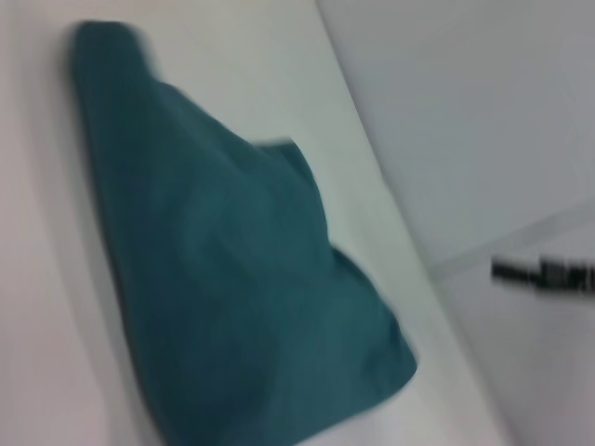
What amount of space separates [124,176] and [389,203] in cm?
68.8

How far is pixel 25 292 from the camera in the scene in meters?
0.22

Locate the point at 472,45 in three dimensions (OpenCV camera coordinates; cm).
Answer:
(30.1, -30.1, 95.0)

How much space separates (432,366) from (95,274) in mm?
540

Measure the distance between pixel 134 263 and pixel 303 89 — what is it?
0.51 m

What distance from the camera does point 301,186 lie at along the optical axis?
42.9 cm

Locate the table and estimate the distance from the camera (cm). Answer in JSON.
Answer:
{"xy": [37, 279], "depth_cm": 22.8}

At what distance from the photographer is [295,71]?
2.396 ft

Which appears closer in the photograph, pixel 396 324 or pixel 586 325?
pixel 396 324

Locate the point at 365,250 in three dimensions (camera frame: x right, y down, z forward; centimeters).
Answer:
(8.8, 2.8, 67.0)

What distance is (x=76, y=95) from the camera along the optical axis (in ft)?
0.98

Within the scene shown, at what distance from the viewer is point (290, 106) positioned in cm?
64.6

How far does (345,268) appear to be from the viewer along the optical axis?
43.2cm

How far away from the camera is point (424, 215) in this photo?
0.94 m

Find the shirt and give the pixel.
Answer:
(232,298)

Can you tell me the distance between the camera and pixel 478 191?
0.90m

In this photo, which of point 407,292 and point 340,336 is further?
point 407,292

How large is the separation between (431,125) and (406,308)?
37.8cm

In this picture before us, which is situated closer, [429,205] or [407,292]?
[407,292]
